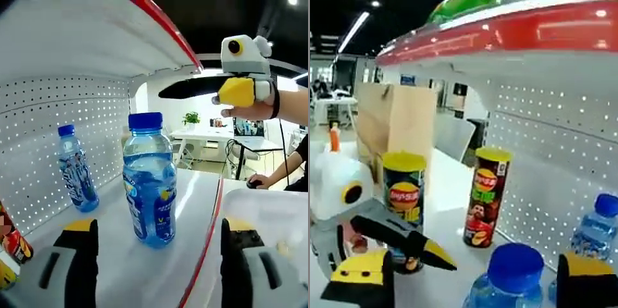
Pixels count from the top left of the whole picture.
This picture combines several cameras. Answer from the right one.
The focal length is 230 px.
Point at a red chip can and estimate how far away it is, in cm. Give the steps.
Position in the image: (484, 196)
Edge pixels: (470, 195), (501, 200)
Size in pixels = √((501 - 470)² + (200 - 195)²) = 31 px
Physical size ≈ 6.2 cm
Distance = focal length × physical size / size in pixels = 230 × 6.2 / 31 = 46.0 cm
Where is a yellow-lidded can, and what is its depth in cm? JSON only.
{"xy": [404, 198], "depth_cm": 30.5}
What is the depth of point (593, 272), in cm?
7.6
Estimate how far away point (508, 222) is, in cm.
54.6
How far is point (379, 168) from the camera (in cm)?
97.8
